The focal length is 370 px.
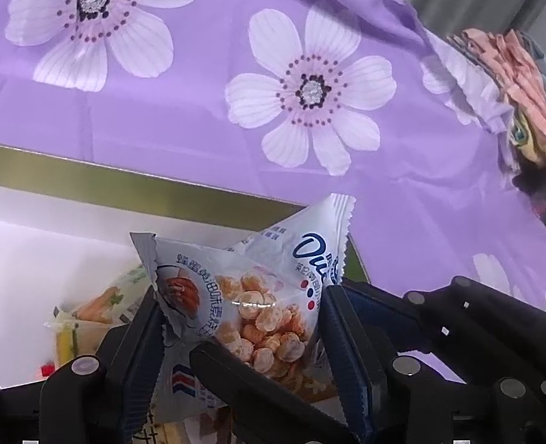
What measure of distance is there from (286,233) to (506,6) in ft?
4.65

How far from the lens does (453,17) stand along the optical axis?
1005 mm

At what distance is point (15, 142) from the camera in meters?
0.26

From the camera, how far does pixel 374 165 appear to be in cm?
48.8

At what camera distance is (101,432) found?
63mm

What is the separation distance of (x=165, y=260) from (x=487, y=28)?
4.665 ft

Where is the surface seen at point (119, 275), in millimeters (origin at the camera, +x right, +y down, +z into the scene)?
(-103, 37, 238)

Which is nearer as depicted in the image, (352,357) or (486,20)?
(352,357)

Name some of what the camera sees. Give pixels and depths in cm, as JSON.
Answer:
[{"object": "white snack bag", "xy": [245, 305], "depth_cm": 10.1}]

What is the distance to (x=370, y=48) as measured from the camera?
0.47 meters

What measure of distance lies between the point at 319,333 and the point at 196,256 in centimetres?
4.5

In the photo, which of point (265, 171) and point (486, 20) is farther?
point (486, 20)

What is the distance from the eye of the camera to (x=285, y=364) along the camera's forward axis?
11.2 cm

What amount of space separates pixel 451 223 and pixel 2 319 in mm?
538

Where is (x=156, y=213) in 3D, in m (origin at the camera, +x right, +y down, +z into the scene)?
(-0.076, -0.005, 0.236)

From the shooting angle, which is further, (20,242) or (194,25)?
(194,25)

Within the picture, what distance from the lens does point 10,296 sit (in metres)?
0.19

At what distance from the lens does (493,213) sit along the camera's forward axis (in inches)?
24.96
